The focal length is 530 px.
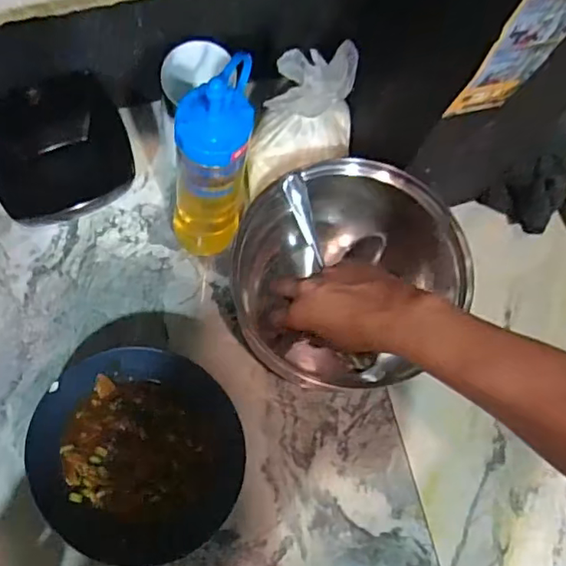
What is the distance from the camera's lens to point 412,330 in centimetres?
42.9

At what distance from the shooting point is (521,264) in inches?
25.17

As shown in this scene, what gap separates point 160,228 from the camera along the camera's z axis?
1.931ft

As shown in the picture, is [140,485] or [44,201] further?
[44,201]

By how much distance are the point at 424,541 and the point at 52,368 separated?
40.8cm

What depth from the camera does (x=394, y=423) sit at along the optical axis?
554 millimetres

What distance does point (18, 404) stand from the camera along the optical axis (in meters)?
0.488

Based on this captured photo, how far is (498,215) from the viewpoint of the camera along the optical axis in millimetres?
650

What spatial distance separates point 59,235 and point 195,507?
0.320 meters

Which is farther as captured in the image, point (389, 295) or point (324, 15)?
point (324, 15)

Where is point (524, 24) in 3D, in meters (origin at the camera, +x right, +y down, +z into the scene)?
(0.142, -0.151, 0.411)

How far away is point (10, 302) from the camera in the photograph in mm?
527

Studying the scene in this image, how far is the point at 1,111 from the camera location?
54.2cm

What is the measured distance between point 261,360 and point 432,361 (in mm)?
189

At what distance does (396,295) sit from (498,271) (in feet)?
0.766

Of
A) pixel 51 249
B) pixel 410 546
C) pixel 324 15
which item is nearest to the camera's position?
pixel 410 546

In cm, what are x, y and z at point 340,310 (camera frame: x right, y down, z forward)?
(4.4, 2.9, 47.1)

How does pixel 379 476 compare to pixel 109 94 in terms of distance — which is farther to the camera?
pixel 109 94

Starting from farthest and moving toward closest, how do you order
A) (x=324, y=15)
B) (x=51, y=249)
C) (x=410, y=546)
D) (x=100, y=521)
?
1. (x=324, y=15)
2. (x=51, y=249)
3. (x=410, y=546)
4. (x=100, y=521)

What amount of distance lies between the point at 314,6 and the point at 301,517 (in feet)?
1.651

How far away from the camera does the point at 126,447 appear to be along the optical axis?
18.44 inches

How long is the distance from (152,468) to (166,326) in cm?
14.9

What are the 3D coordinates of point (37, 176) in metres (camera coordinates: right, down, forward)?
(-0.266, -0.112, 0.576)
